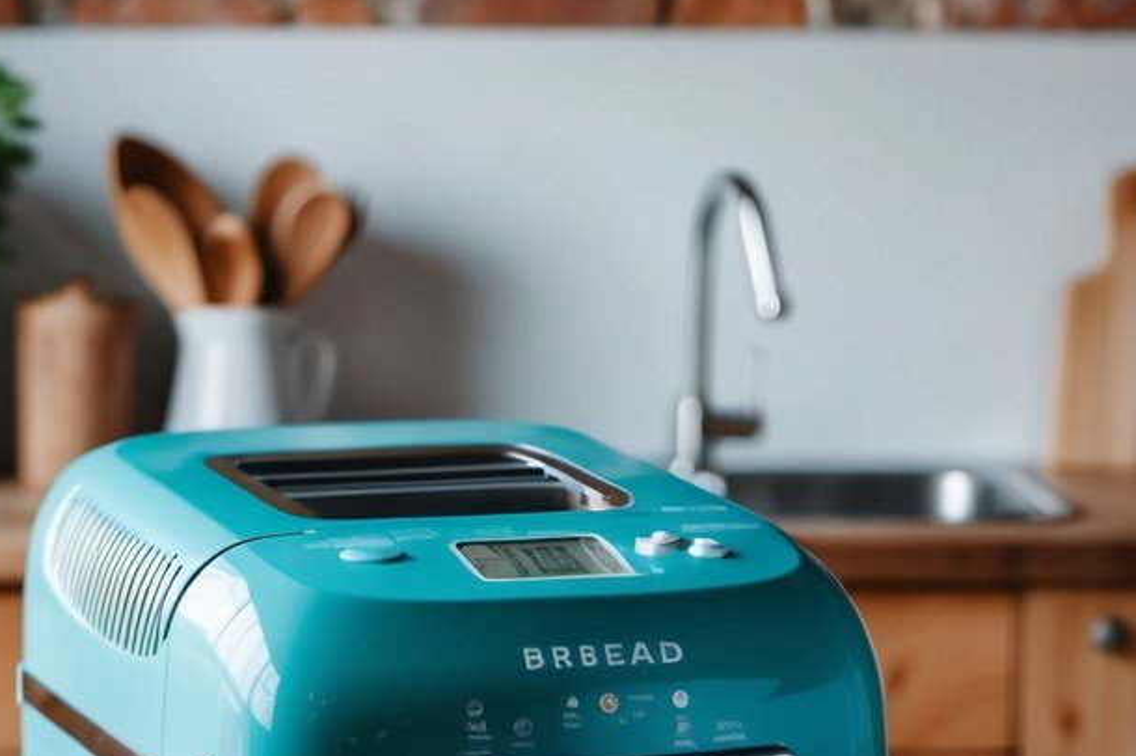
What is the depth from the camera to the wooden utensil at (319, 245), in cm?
293.2
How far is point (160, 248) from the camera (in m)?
2.959
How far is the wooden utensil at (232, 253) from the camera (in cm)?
292.8
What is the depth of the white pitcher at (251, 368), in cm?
286.7
